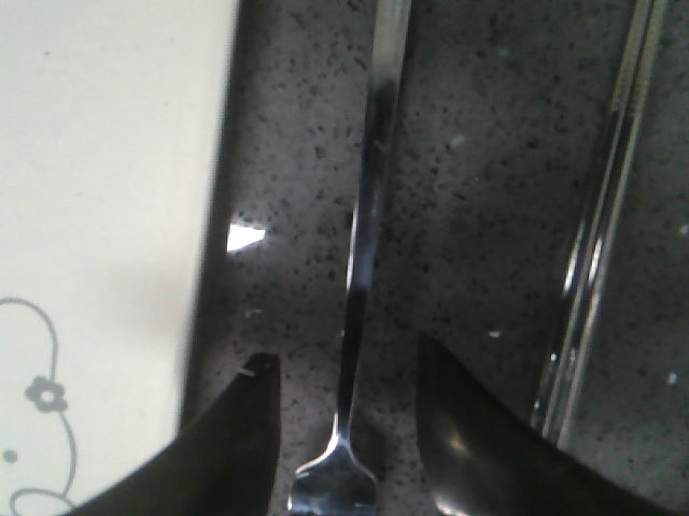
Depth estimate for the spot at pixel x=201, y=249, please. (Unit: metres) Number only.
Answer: 0.146
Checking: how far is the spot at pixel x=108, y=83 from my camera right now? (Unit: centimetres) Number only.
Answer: 13.9
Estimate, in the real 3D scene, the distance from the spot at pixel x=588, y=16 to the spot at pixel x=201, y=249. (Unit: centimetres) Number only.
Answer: 11.8
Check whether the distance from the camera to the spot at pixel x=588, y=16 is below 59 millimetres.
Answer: No.
